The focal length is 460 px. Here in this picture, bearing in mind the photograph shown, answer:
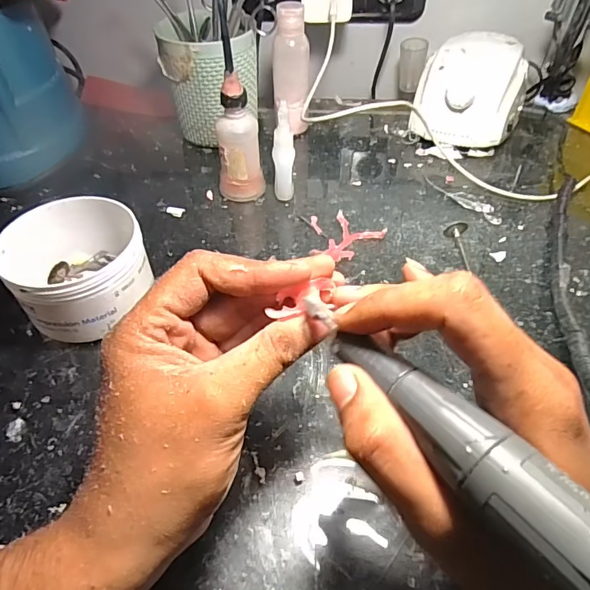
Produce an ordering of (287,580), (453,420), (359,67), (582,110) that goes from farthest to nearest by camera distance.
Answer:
(359,67)
(582,110)
(287,580)
(453,420)

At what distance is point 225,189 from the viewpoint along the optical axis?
1.432ft

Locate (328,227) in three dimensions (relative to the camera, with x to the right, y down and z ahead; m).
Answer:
(0.030, -0.060, 0.413)

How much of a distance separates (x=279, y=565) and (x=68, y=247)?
267 mm

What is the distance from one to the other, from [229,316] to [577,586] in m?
0.154

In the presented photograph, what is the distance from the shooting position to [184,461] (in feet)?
0.574

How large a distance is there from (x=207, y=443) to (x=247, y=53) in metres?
0.393

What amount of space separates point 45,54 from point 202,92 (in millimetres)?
147

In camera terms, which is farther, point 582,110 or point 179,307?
point 582,110

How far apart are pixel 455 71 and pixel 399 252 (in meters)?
0.222

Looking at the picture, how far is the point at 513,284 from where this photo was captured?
0.366 metres

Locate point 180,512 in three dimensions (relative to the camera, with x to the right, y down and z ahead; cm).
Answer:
(-4.3, 8.2, 17.6)

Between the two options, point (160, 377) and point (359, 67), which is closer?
point (160, 377)

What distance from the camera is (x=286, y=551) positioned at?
0.238 metres

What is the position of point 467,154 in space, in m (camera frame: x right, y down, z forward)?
(0.181, -0.147, 0.486)

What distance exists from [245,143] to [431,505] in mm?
334

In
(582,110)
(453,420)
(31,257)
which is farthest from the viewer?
(582,110)

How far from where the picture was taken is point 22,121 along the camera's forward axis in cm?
42.4

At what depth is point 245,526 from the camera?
0.245 meters

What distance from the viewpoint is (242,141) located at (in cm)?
40.0

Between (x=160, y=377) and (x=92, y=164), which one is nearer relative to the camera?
(x=160, y=377)

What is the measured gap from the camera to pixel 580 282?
0.366 metres

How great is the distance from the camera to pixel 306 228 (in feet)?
1.351
